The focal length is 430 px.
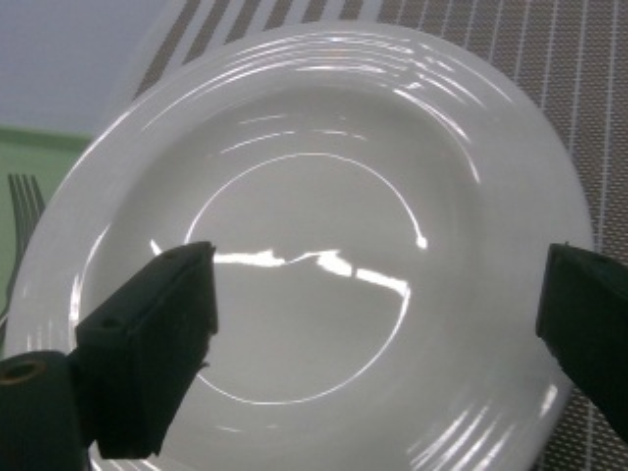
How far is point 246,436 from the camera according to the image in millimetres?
148

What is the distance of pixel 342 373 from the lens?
0.151 meters

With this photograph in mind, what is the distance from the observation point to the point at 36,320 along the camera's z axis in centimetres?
16.9

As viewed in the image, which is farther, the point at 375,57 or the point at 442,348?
the point at 375,57

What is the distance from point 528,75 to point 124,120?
0.605 ft

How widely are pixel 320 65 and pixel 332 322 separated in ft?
0.362

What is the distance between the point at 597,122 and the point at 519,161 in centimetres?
5.6

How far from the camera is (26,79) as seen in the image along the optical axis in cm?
32.0

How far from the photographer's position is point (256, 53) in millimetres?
198

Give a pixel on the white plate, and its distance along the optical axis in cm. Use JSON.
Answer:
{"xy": [314, 258], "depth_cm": 17.2}

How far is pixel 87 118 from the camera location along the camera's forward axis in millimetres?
277

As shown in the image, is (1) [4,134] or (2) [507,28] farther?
(1) [4,134]

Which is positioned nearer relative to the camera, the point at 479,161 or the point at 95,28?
the point at 479,161

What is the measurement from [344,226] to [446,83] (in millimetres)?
66

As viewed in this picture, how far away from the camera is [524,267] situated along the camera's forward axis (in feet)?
0.419

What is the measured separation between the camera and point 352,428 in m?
0.137

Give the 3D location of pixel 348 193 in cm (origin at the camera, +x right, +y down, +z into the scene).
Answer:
(1.5, -1.8, 17.8)

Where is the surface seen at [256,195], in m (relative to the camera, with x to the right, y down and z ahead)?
(-0.026, -0.018, 0.193)
